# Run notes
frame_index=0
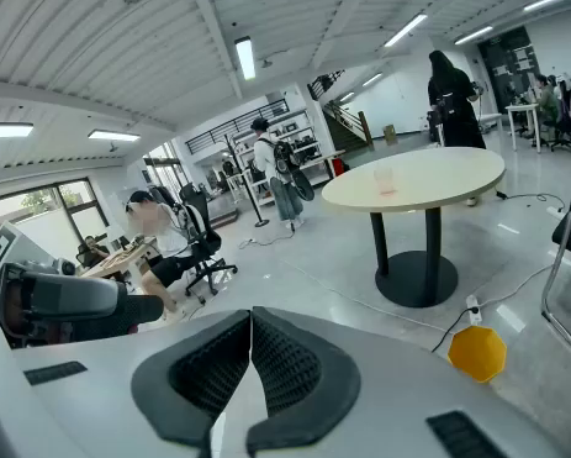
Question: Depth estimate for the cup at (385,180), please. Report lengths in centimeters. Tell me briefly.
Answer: 72 cm.

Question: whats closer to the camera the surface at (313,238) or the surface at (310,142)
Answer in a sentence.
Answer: The closer one is the surface at (313,238).

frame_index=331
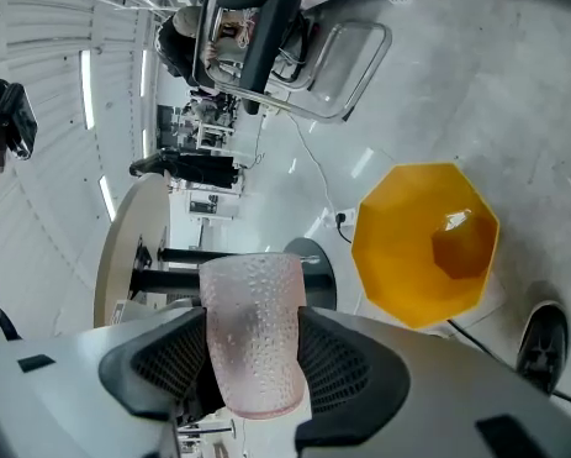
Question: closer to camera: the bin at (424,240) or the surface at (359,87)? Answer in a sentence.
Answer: The bin at (424,240) is closer to the camera.

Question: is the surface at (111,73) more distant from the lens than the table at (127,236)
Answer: Yes

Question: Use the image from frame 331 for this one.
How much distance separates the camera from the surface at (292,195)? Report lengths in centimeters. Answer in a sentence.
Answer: The depth is 116 cm.

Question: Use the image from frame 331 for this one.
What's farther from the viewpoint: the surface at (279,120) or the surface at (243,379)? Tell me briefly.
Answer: The surface at (279,120).

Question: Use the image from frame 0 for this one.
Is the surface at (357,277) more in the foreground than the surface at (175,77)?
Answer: Yes

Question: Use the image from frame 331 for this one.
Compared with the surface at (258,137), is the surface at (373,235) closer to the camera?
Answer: Yes

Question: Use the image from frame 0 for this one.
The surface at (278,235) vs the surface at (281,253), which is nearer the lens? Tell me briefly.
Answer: The surface at (281,253), it seems.

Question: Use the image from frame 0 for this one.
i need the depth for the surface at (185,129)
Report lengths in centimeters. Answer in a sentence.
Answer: It's about 403 cm away.

